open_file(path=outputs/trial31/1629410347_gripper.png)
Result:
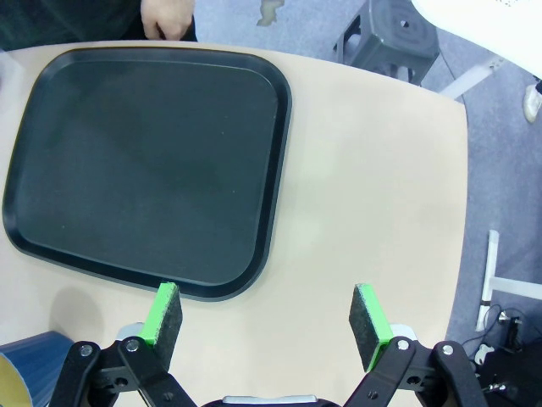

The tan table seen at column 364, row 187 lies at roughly 321 millimetres from the camera.
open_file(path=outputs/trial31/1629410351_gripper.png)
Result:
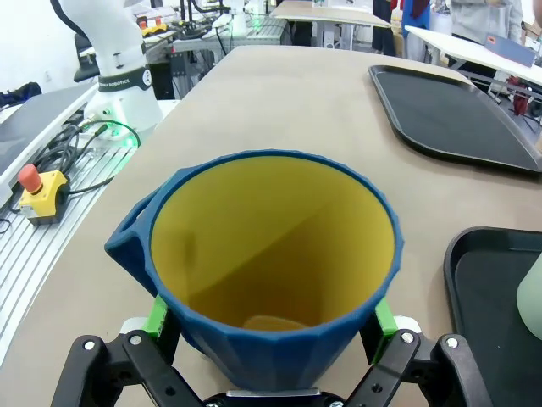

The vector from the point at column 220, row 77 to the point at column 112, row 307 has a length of 458 millimetres.
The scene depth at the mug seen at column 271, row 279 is 153 millimetres.
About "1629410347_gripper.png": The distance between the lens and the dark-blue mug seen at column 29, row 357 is 205 millimetres.
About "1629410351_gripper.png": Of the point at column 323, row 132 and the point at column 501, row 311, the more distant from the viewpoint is the point at column 323, row 132.
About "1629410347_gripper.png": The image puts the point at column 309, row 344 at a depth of 308 millimetres.
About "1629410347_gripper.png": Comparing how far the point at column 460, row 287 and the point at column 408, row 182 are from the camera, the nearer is the point at column 408, row 182.
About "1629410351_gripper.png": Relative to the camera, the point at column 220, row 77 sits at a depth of 523 millimetres.
